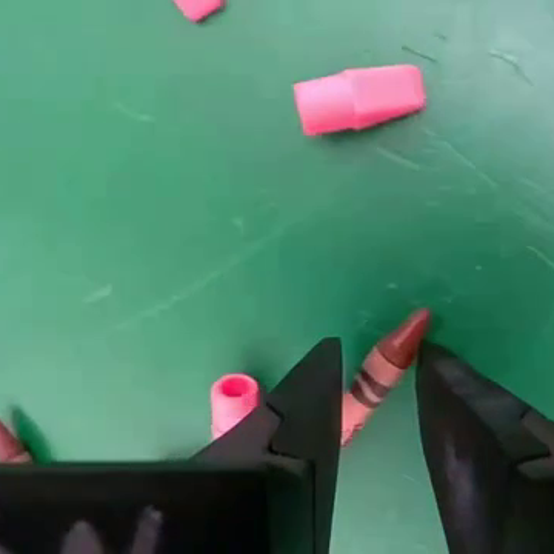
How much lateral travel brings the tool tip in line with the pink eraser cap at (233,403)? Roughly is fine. 0.03 m left.
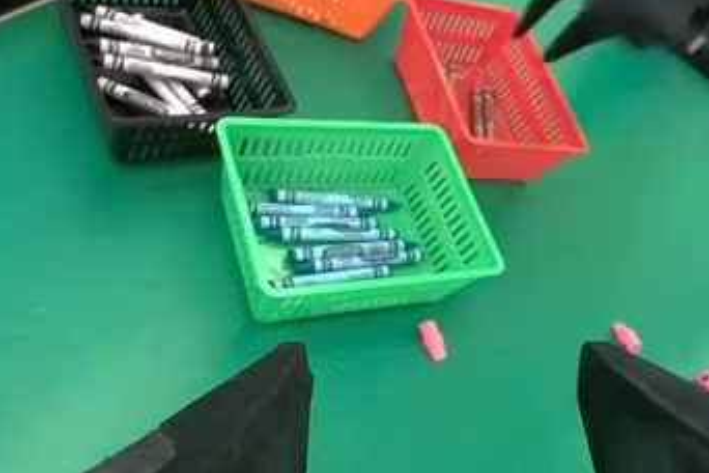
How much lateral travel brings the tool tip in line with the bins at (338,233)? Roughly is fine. 0.04 m left.
